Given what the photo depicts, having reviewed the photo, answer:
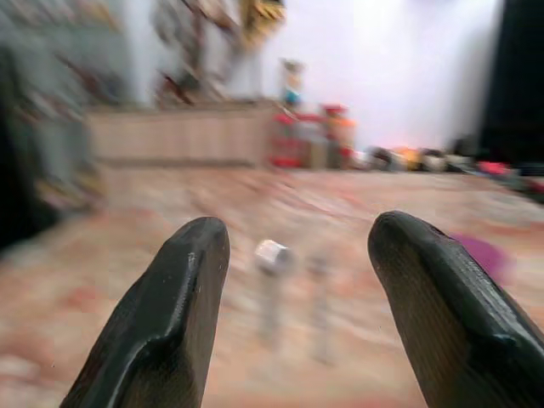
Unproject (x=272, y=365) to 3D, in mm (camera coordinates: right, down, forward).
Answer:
(-3, 134, 290)

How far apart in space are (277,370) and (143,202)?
0.56m

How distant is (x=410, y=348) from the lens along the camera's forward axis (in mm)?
80

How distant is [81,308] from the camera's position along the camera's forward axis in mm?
363

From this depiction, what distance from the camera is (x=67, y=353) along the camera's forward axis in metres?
0.30

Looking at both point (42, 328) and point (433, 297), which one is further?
point (42, 328)

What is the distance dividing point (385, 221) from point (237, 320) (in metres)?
0.28

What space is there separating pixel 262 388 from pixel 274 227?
318 millimetres

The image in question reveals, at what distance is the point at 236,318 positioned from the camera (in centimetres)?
35.0

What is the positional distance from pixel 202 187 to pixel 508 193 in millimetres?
721

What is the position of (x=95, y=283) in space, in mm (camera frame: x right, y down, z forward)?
(-214, 93, 410)

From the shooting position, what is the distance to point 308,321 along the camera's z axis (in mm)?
346

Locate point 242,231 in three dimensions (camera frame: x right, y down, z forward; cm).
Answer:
(-5.3, 4.2, 55.3)

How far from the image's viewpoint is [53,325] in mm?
340

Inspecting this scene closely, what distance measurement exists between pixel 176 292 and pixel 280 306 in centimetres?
32.0

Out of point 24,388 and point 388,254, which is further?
point 24,388

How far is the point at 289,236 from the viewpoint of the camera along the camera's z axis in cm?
53.3

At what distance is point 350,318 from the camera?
0.35 m

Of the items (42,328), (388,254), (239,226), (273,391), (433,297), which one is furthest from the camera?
(239,226)

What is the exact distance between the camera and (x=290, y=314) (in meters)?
0.36

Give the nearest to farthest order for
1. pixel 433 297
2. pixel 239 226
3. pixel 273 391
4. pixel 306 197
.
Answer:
pixel 433 297 → pixel 273 391 → pixel 239 226 → pixel 306 197

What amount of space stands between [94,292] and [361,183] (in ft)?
2.07
